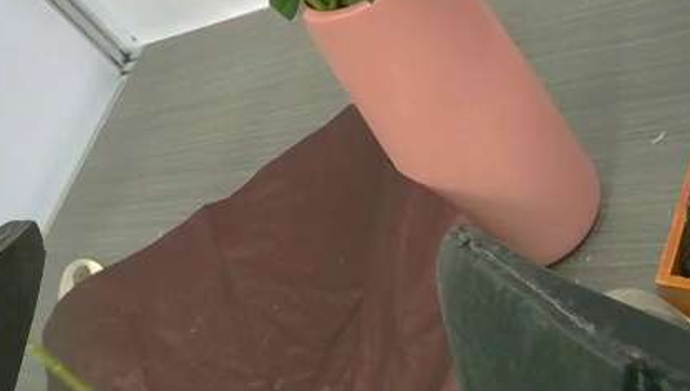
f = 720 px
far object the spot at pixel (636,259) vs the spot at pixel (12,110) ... The spot at pixel (12,110)
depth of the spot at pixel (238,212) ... 77.0 cm
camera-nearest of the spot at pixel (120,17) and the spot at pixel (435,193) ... The spot at pixel (435,193)
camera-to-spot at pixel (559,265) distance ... 55.6 cm
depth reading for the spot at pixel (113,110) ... 106.4 cm
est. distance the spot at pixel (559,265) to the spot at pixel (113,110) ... 74.4 cm
